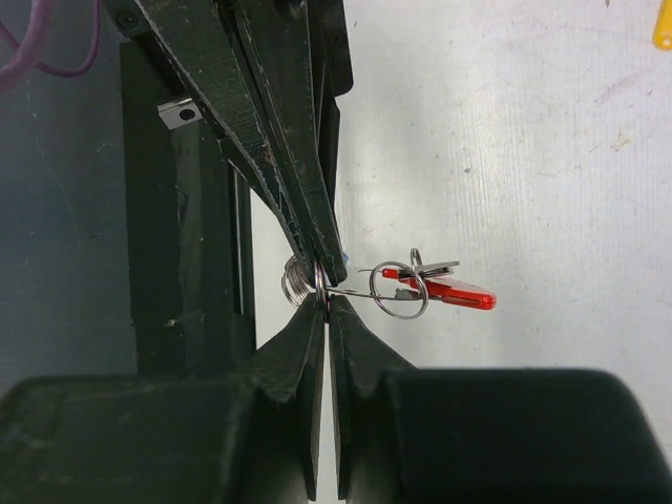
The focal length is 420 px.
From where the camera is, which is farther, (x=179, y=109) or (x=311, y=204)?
(x=179, y=109)

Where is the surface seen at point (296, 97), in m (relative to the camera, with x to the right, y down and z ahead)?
(-0.010, -0.042, 0.114)

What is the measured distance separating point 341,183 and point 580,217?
21.9 centimetres

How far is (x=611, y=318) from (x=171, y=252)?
0.441 m

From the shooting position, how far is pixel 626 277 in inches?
13.78

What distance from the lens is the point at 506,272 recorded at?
14.76 inches

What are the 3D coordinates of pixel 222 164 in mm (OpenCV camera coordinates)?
(-122, -94, 451)

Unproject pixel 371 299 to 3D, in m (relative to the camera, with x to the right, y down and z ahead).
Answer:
(0.037, 0.048, 0.408)

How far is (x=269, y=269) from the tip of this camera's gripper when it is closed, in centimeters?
29.5

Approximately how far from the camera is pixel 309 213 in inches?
4.81

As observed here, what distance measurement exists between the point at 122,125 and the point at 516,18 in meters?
0.434

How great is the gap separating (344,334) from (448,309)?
30.7 centimetres

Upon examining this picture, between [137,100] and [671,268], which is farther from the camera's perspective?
[137,100]

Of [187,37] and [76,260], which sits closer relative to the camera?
[187,37]

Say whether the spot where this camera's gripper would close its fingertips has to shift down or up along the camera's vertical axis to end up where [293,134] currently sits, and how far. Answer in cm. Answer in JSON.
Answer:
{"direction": "up", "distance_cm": 5.1}

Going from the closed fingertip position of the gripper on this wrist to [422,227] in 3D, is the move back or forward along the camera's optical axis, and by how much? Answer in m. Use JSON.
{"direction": "forward", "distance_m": 0.245}

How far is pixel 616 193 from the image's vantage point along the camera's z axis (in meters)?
0.352

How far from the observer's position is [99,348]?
0.493 meters

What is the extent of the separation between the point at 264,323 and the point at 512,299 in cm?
24.7

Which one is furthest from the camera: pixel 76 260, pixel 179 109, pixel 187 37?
pixel 76 260

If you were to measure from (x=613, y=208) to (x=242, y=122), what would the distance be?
357 millimetres

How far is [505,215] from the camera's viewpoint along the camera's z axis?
1.231 ft

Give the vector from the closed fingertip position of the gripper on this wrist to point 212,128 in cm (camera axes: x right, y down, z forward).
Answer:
(-4.4, -6.6, 0.9)

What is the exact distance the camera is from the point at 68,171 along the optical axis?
504mm

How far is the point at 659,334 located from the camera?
0.344 meters

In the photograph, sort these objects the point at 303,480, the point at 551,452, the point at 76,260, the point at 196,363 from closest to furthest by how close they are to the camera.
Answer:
1. the point at 551,452
2. the point at 303,480
3. the point at 196,363
4. the point at 76,260

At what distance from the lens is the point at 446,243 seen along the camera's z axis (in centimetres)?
38.9
